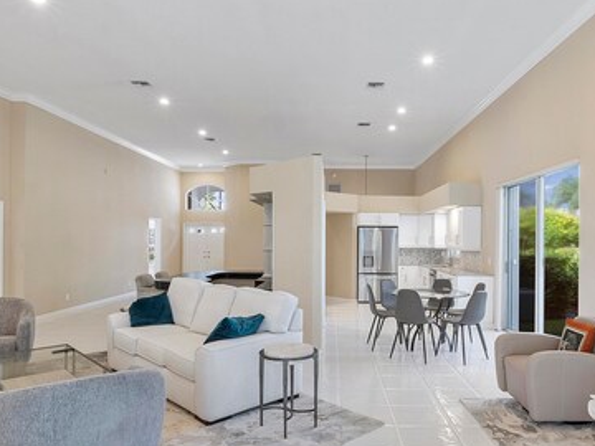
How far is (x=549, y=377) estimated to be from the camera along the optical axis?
3.02 meters

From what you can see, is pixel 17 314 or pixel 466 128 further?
pixel 466 128

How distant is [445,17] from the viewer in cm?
413

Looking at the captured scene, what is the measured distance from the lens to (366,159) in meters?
11.1

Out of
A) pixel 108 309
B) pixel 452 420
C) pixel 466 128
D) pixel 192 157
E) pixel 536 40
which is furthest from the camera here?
pixel 192 157

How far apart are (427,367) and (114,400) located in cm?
360

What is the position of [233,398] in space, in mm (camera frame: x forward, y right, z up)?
(3420, -485, -1417)

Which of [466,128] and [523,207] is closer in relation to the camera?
[523,207]

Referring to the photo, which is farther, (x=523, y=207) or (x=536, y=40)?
(x=523, y=207)

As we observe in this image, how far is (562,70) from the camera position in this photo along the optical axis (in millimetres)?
4413

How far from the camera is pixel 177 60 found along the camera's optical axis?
5.48m

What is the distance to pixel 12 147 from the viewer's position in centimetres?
733

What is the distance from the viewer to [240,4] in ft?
13.5

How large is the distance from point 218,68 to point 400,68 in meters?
2.32

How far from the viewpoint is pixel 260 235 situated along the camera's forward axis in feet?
38.3

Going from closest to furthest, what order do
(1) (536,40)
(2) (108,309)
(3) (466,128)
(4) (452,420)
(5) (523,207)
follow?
(4) (452,420) → (1) (536,40) → (5) (523,207) → (3) (466,128) → (2) (108,309)

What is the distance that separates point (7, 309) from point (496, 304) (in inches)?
249

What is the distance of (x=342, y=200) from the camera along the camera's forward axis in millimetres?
9129

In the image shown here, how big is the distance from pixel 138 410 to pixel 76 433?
28cm

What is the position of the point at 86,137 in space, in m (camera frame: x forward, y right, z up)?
(8.89, -4.04, 1.64)

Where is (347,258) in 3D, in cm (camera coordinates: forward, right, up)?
(1041, 132, -90)

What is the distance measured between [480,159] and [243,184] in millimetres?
6553

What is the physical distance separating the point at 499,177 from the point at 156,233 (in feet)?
29.7
